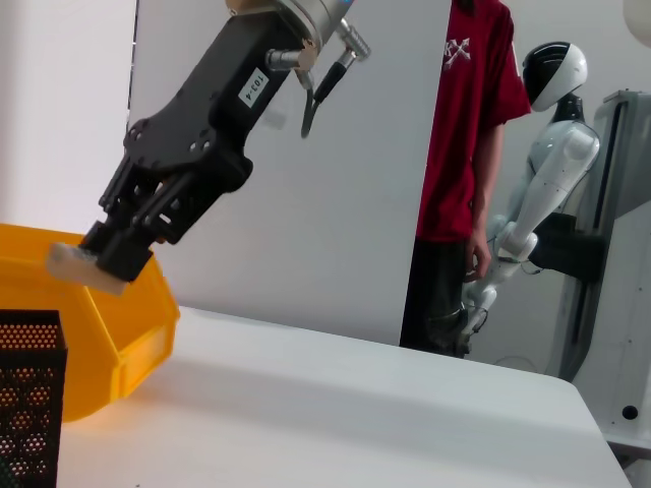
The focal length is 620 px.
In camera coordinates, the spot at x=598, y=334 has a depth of 1.81m.
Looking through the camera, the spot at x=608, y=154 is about 1.87m away.
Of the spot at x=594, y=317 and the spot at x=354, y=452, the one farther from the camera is the spot at x=594, y=317.
